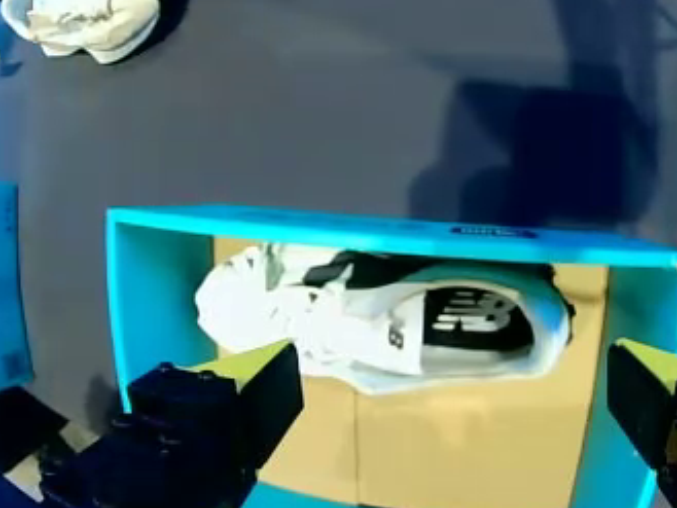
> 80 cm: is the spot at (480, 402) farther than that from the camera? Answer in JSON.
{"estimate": false}
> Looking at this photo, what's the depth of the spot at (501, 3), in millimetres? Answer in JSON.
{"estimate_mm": 310}
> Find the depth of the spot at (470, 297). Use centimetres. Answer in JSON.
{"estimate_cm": 30.4}
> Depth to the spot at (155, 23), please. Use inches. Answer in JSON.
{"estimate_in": 15.5}
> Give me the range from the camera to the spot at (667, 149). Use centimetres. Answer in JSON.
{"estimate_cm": 28.1}
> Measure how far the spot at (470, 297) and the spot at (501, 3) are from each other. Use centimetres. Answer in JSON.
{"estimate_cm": 25.1}
